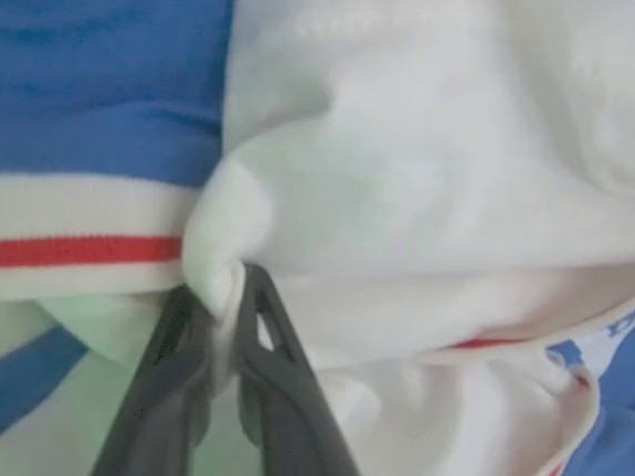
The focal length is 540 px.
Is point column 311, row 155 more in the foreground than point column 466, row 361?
Yep.
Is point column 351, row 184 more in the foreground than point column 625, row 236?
Yep.
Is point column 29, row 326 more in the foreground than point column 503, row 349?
Yep.
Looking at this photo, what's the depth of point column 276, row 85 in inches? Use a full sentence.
Along the camera's viewing axis, point column 276, row 85 is 3.3 in out.
